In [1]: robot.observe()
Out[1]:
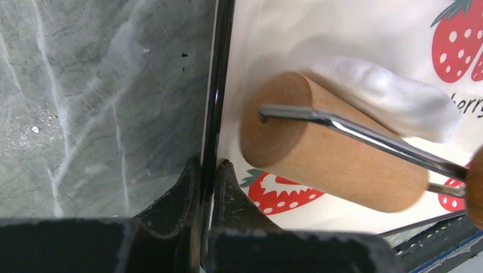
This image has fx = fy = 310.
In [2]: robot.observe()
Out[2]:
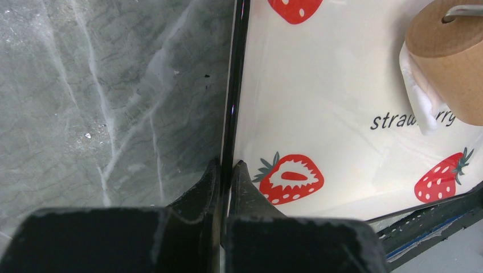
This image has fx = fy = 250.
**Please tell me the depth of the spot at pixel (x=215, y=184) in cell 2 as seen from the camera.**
About 4.1 inches.

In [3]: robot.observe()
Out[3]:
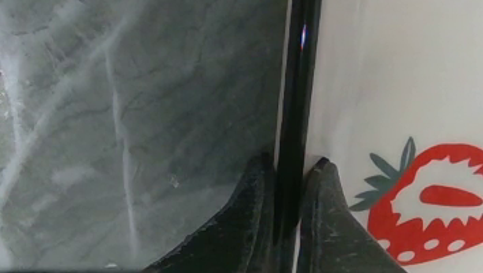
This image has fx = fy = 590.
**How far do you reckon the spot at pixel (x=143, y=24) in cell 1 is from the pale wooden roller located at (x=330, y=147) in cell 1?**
About 3.2 inches, straight-line.

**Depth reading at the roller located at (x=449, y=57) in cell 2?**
The depth is 5.0 inches.

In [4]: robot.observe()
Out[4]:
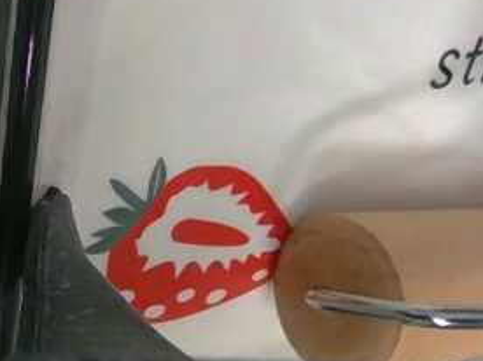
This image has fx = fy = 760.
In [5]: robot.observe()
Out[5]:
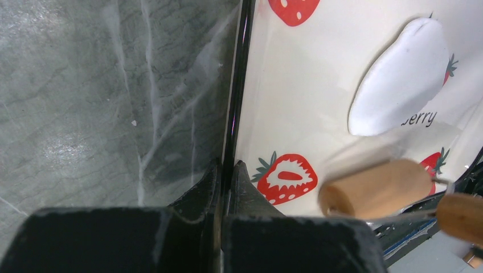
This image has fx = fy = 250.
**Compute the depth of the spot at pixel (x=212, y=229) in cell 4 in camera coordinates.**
7.4 inches, roughly.

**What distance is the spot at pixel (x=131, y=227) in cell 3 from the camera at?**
Depth: 6.1 inches.

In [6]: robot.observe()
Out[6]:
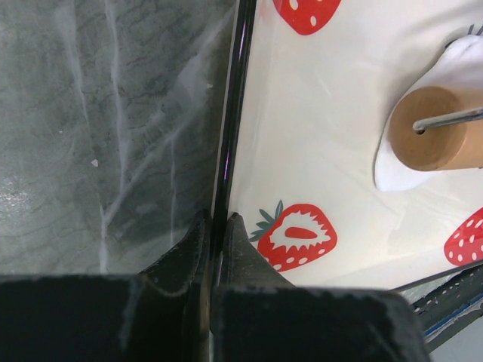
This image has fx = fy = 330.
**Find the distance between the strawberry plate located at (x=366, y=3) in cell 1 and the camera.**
5.6 inches.

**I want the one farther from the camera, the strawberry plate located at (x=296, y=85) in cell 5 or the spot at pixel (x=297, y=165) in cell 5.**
The spot at pixel (x=297, y=165) in cell 5 is more distant.

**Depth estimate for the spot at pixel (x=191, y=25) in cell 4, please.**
Estimated at 6.0 inches.

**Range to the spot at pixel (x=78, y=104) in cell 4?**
Approximately 5.7 inches.

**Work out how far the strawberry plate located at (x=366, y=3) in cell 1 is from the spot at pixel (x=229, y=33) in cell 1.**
I get 2.8 inches.

